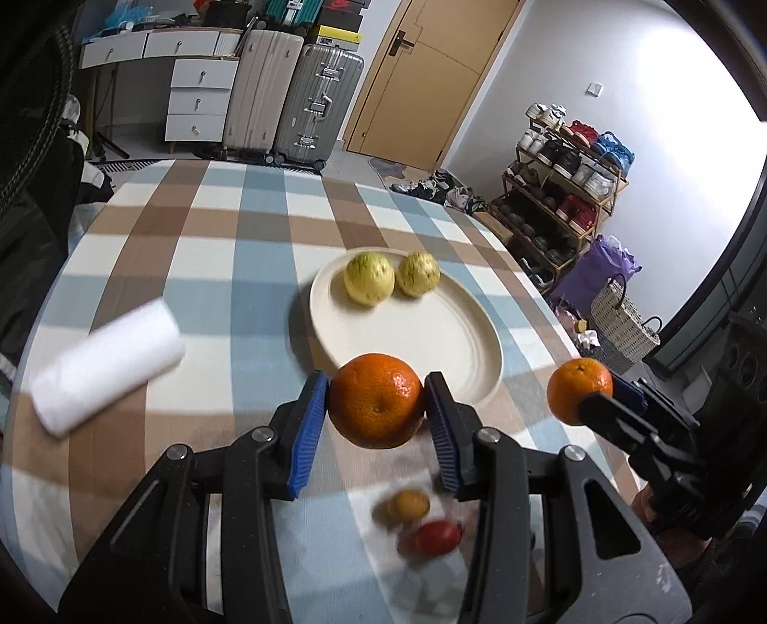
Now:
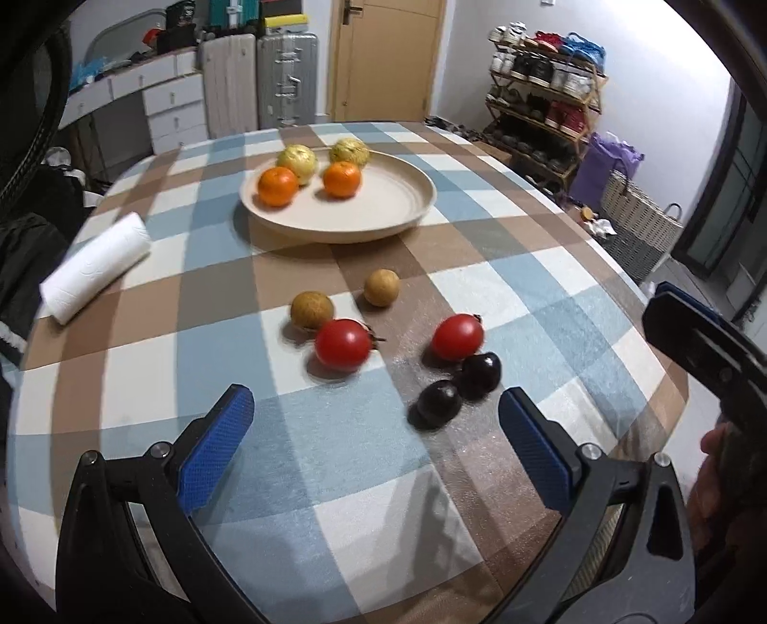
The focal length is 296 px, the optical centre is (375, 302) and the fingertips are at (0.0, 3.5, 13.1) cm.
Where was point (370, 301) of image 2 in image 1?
[447, 489]
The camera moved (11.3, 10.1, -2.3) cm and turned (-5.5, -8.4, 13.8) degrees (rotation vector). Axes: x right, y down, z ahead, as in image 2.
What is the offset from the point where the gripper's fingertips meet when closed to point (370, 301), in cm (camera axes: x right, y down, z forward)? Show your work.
Same point in image 1: (447, 489)
Lens distortion: too large to triangulate
Estimated depth ≈ 20.3 cm
Right of the camera = (x − centre x) × depth ÷ focal length = (370 − 375) × 20.3 ÷ 296 = -0.3 cm
Down from the camera = (y − centre y) × depth ÷ focal length = (301 − 302) × 20.3 ÷ 296 = -0.1 cm
Offset = (right, down, depth) − fingertips = (-0.3, -0.1, 20.3) − (0.0, 3.5, 13.1) = (-0.3, -3.6, 7.2) cm
Between the fingers? no
